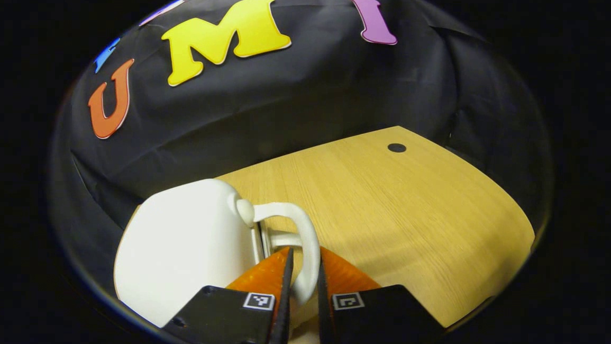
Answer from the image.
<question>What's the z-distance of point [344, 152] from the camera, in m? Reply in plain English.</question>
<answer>The depth of point [344, 152] is 0.441 meters.</answer>
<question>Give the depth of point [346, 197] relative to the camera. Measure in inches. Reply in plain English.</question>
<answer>Looking through the camera, point [346, 197] is about 11.7 inches away.</answer>
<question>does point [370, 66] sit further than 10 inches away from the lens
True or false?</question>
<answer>true</answer>
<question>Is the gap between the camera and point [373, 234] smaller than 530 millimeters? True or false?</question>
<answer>true</answer>
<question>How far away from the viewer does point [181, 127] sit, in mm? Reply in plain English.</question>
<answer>The camera sees point [181, 127] at a depth of 364 millimeters.</answer>
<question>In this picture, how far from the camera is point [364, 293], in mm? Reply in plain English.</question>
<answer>In camera coordinates, point [364, 293] has a depth of 62 millimeters.</answer>
